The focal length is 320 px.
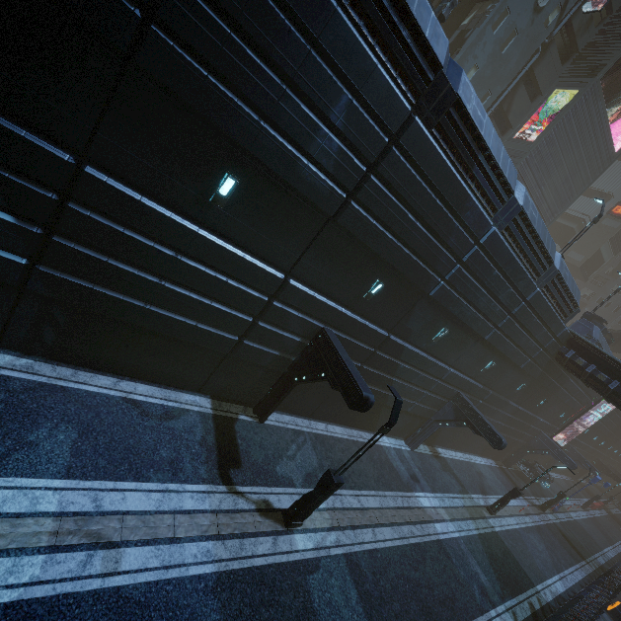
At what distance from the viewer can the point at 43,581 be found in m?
5.99

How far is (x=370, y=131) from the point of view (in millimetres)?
8694

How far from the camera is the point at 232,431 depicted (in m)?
11.9

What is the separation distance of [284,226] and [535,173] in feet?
88.5

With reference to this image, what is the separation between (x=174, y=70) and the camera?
21.8 ft

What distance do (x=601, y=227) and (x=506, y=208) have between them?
48912 millimetres

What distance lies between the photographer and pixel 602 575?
75.3 feet

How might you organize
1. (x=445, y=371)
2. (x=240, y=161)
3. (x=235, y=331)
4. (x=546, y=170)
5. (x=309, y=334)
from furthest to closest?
(x=546, y=170) → (x=445, y=371) → (x=309, y=334) → (x=235, y=331) → (x=240, y=161)

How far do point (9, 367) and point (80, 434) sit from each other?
2.72 meters

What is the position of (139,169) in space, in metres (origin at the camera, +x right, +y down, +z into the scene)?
(-4.07, -3.37, 7.58)

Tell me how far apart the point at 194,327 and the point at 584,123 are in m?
33.1

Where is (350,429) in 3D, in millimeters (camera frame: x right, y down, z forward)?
(2277, 6687, 17624)

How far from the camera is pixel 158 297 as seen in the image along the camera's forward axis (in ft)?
30.7

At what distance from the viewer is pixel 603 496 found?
55656 millimetres

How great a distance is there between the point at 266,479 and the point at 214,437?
7.70ft

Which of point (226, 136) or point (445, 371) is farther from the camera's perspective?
point (445, 371)

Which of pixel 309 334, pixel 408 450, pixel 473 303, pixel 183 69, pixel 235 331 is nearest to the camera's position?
pixel 183 69

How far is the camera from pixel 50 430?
8066mm

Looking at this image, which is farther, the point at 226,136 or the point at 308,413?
the point at 308,413

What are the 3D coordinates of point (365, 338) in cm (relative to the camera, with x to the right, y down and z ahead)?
(239, 119, 1356)

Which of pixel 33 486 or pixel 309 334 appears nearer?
pixel 33 486

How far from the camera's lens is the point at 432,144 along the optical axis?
9.53 meters

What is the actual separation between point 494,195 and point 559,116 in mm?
19781
